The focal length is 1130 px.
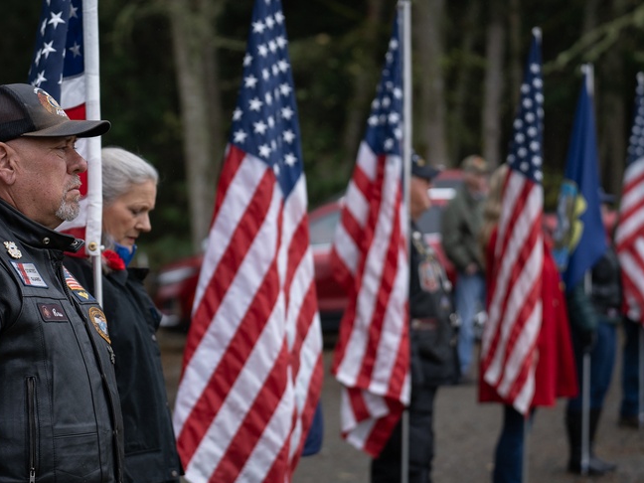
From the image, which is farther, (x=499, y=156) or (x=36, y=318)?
(x=499, y=156)

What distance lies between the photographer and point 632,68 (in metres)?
23.6

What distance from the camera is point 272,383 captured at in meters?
4.96

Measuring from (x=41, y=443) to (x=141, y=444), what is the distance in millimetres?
1008

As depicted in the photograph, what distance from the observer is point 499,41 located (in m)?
24.3

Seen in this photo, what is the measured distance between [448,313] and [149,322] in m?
2.59

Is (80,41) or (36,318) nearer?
(36,318)

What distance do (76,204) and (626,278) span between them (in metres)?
7.92

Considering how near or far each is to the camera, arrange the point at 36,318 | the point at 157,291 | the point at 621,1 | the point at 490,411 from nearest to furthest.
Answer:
the point at 36,318 < the point at 490,411 < the point at 157,291 < the point at 621,1

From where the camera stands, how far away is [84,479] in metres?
2.93

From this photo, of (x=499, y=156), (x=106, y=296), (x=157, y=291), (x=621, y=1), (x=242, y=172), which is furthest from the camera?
(x=499, y=156)

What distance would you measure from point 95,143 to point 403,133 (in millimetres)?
2589

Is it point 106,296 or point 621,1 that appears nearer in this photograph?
point 106,296

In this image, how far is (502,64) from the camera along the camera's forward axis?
25677 millimetres

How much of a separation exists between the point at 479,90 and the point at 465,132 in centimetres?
178

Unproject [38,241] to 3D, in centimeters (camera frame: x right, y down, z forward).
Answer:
(-79, 0, 311)

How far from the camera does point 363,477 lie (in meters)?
8.68

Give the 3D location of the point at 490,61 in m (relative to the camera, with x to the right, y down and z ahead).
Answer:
(3.51, -3.76, 23.88)

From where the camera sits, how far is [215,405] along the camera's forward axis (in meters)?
4.92

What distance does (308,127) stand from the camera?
24.4 meters

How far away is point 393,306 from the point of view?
593 cm

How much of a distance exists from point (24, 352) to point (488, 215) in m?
5.22

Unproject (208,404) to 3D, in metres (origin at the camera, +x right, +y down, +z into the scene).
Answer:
(-0.50, 0.72, 4.91)
